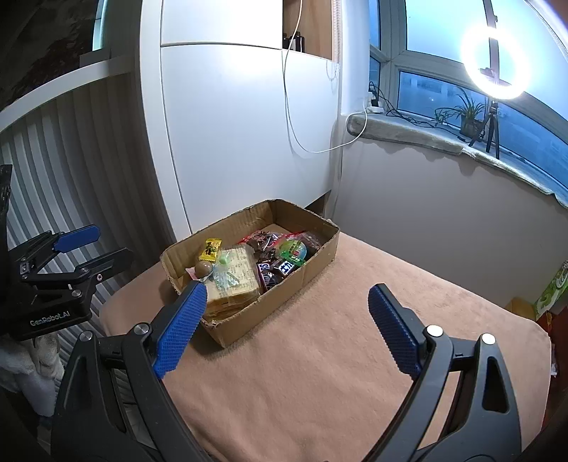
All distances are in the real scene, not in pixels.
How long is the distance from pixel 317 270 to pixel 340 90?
0.67 m

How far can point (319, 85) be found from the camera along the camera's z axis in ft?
1.90

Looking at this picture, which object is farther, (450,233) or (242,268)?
(450,233)

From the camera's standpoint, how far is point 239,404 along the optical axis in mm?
184

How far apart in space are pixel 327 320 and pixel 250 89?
47.0 cm

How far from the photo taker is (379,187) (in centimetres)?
76.0

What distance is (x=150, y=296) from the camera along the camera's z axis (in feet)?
0.99

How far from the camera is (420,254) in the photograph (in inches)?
29.45

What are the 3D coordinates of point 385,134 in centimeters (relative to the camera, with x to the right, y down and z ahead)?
(34.3, -31.3, 65.2)

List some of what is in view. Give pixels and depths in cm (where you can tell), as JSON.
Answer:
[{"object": "green round sweet", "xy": [296, 251], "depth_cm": 36.2}, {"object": "white cabinet", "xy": [241, 142], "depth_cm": 45.7}, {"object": "table", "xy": [320, 373], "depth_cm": 22.0}, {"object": "green carton", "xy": [554, 288]}, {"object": "ring light", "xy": [495, 66]}]

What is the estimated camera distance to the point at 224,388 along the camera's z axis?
199mm

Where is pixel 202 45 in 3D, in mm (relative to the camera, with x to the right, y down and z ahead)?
(-153, -328, 276)

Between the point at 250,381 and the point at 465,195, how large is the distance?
776mm

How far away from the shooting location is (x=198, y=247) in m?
0.35

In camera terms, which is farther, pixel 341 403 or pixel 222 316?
pixel 222 316

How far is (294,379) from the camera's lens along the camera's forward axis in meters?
0.21

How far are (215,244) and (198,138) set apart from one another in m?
0.20

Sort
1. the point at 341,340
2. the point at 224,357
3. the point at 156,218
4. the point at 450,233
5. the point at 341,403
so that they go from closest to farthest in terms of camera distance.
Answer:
the point at 341,403 → the point at 224,357 → the point at 341,340 → the point at 156,218 → the point at 450,233
